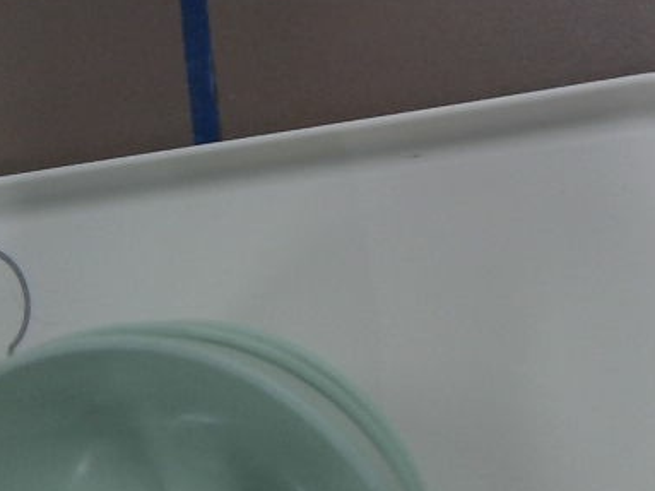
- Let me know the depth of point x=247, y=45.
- Close to 278 mm.
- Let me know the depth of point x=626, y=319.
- Close to 239 mm.
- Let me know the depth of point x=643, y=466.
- Close to 234 mm.
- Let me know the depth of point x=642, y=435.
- Close to 235 mm.
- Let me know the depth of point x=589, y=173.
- Close to 246 mm.
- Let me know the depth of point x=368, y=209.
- Close to 260 mm.
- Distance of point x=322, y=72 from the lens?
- Depth: 270 mm.
